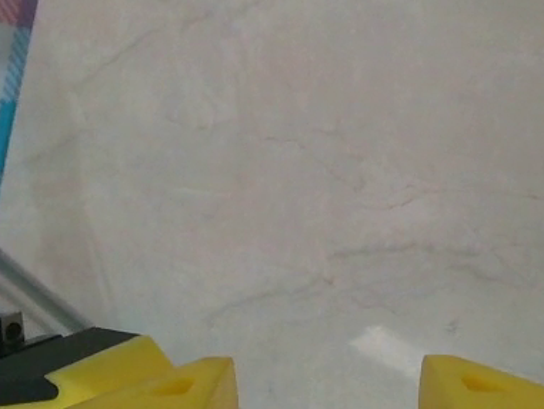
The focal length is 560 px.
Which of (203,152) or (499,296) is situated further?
(203,152)

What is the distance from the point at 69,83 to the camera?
22.30 inches

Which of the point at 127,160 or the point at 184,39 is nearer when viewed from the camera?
the point at 184,39

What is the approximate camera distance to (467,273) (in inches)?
13.01

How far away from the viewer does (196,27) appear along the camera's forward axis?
45.9 centimetres

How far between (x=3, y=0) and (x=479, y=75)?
0.539 m

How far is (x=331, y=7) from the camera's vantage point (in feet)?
1.250

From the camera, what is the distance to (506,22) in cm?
31.0

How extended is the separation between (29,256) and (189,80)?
0.285m

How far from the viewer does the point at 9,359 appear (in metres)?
0.159

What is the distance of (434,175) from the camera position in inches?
13.40

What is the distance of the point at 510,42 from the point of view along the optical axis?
310mm

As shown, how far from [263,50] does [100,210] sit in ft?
0.755

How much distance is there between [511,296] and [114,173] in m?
0.361

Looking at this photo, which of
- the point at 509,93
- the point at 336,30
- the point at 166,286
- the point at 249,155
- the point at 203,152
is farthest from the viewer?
the point at 166,286

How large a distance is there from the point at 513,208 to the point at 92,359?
250 millimetres

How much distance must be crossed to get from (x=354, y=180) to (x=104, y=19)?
0.307 m

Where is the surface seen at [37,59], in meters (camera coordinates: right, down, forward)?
(-0.244, -0.152, 0.599)

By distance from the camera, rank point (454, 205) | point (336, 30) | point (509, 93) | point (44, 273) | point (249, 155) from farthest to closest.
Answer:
point (44, 273) > point (249, 155) > point (336, 30) > point (454, 205) > point (509, 93)

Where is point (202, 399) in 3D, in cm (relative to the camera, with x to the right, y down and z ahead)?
(-0.9, 2.6, 7.7)

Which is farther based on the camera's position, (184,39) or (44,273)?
(44,273)

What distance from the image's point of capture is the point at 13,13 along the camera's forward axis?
64.1cm

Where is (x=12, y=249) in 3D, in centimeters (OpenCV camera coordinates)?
(-28.1, 4.8, 63.5)
